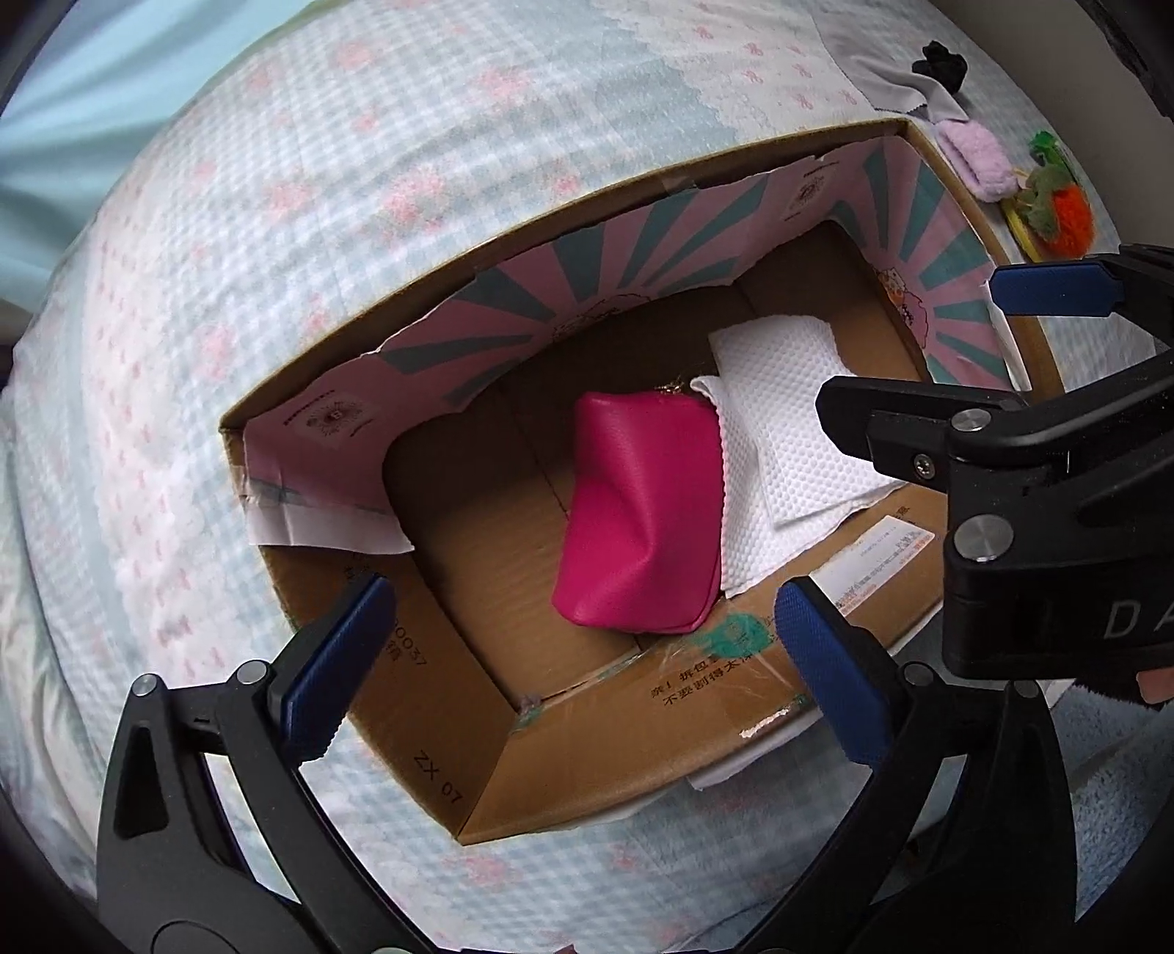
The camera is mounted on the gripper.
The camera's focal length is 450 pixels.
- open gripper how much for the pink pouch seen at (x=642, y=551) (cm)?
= 6
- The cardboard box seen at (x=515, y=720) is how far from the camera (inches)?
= 7
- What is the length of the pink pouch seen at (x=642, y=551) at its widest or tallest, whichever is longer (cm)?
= 10
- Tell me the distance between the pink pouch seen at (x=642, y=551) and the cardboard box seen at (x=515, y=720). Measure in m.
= 0.11
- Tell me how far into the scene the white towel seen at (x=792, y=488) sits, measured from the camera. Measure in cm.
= 19
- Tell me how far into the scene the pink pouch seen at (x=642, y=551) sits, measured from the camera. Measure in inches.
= 6
